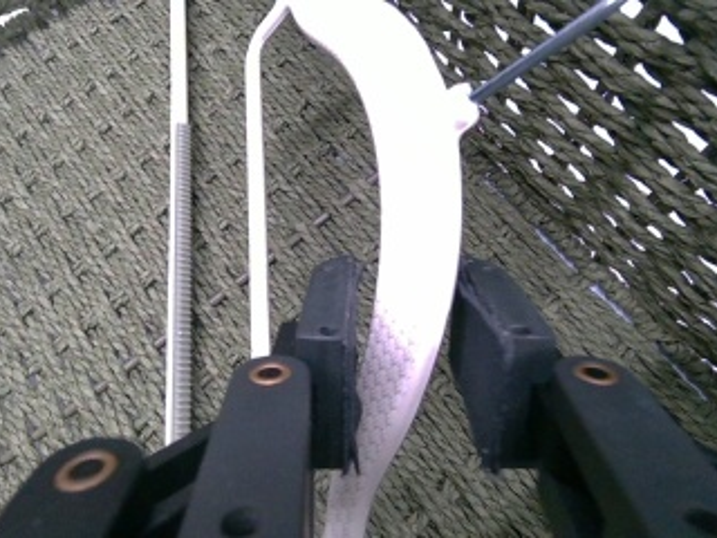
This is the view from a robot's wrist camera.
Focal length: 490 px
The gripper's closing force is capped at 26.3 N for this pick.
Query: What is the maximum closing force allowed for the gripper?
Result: 26.3 N
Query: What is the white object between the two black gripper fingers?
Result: A clothes hanger
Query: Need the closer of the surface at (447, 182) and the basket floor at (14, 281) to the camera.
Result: The surface at (447, 182)
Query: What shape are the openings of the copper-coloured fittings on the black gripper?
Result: Round
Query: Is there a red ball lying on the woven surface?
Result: No, there is no red ball on it.
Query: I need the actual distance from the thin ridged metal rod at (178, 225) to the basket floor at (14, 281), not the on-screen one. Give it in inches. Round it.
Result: 3 inches
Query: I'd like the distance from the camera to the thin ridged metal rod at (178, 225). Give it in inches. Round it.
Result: 7 inches
